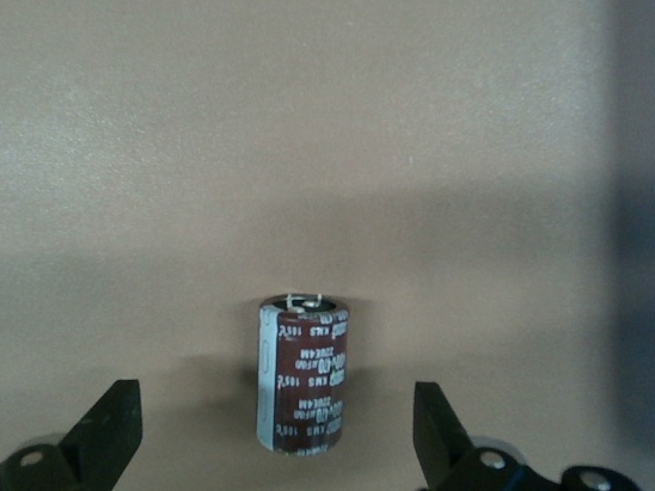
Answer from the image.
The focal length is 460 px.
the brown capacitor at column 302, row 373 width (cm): 2.8
